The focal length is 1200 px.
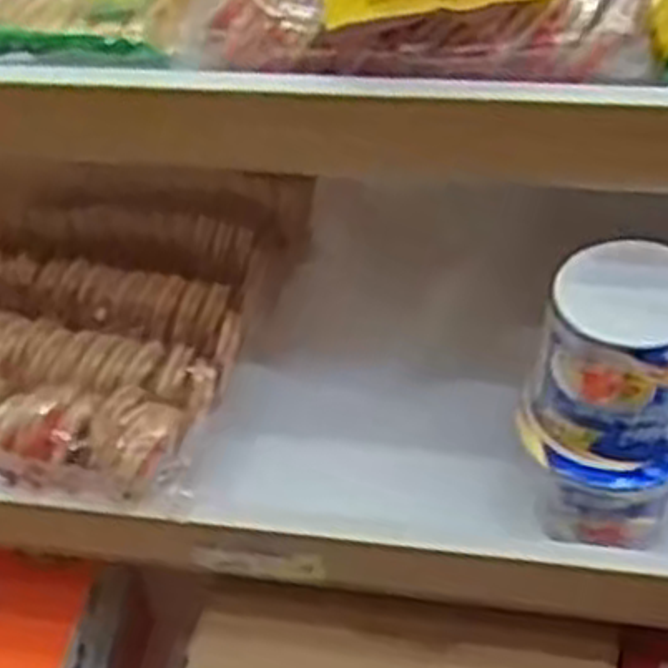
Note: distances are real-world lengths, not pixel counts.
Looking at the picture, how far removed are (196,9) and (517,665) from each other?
21.95 inches

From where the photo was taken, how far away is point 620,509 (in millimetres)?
858

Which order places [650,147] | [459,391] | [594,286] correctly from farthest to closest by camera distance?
[459,391], [594,286], [650,147]

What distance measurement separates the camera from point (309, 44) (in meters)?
0.785

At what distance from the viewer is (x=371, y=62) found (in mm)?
767

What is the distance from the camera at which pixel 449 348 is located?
1.148 meters

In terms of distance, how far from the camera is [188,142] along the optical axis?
2.731ft

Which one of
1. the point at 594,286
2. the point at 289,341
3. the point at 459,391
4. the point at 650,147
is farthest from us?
the point at 289,341

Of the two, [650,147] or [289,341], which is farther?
[289,341]

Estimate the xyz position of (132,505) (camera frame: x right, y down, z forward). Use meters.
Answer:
(-0.154, 0.131, 0.904)

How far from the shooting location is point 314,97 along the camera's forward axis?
0.778 m

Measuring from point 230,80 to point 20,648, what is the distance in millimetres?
582

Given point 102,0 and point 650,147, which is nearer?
point 650,147

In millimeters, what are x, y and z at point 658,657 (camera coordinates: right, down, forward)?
(282, 280, 1018)

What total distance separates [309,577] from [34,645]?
32.1cm

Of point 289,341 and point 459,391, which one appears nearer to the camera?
point 459,391

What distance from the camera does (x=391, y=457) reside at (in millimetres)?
1005

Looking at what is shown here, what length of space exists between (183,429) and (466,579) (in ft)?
0.811

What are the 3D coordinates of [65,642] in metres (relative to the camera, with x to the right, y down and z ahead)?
(-0.250, 0.287, 1.093)

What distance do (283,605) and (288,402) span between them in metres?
0.172

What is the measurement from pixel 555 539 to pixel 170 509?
0.947 ft

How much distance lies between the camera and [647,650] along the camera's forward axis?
102.1 cm

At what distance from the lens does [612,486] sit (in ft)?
2.704
